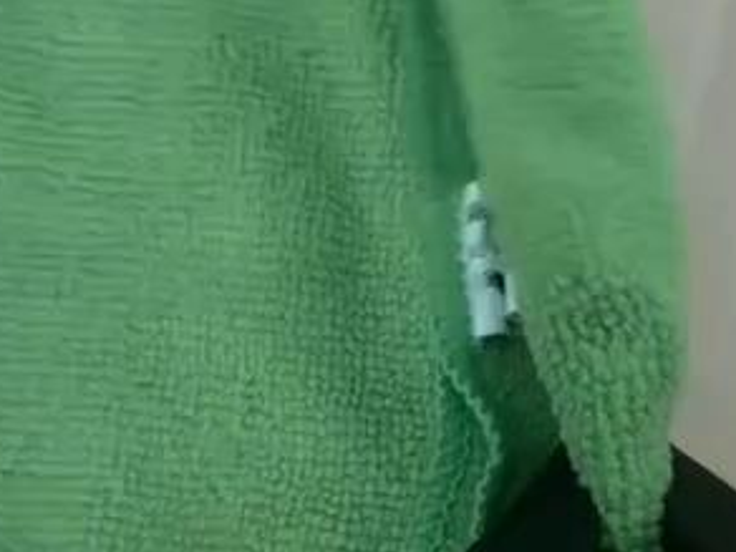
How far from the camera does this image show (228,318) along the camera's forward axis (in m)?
0.130

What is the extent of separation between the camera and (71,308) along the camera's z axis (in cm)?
13.2

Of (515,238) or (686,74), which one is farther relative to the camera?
(686,74)

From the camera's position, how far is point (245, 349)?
5.08 inches

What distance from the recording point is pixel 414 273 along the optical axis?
0.407 ft

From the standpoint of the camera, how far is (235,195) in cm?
13.3

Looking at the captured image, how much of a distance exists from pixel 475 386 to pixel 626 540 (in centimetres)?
4.0

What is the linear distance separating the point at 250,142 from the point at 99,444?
0.050 m

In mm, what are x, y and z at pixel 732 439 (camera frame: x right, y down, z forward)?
(62, 28, 130)

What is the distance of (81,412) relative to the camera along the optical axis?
0.423 feet

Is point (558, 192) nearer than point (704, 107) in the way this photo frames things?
Yes

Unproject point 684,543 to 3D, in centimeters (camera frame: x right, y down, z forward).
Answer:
(2.9, 2.5, 7.1)

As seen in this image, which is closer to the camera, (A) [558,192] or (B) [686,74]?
(A) [558,192]

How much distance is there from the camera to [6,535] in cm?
12.6

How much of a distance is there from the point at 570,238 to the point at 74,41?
8.4 centimetres

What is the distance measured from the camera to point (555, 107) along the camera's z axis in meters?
0.112

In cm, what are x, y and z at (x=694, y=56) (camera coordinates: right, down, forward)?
(5.7, -3.9, 13.8)

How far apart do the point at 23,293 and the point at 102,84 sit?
3.4 centimetres

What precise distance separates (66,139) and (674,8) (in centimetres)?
10.1

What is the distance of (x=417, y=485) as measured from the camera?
0.121m

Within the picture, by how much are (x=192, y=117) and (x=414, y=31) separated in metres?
0.037
